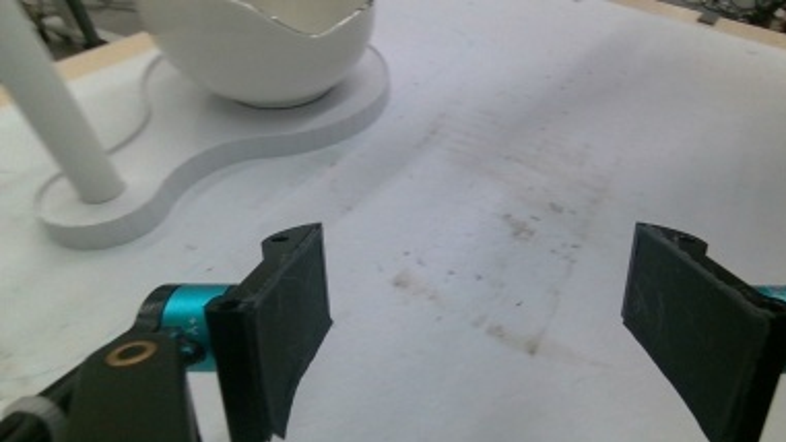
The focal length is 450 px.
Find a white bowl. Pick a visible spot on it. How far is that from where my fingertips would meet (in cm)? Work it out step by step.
Where the fingertips would meet: at (475, 277), depth ≈ 11.4 cm
White bowl: at (269, 52), depth ≈ 24.0 cm
Forward = object depth − fingertip depth = 24.0 − 11.4 = 12.6 cm
Right of the fingertips ≈ -10.0 cm
Down from the fingertips ≈ -11.2 cm
Straight-line distance = √(forward² + right² + down²) = √(12.6² + (-10.0)² + (-11.2)²) = 19.6 cm
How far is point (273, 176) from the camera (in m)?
0.265
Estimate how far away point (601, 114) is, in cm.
34.3
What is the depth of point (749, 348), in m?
0.072
